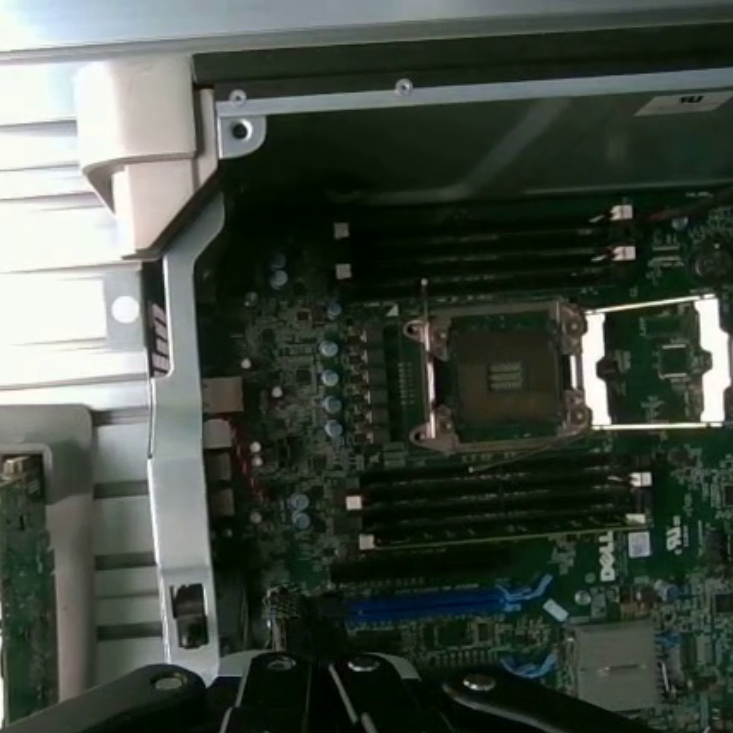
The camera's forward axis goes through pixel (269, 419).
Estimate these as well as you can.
> Can you work out the 3D position of the CPU socket relative to the camera? Please use x right, y down, z forward and give the numbers in centimeters.
[12.1, -2.9, 35.1]
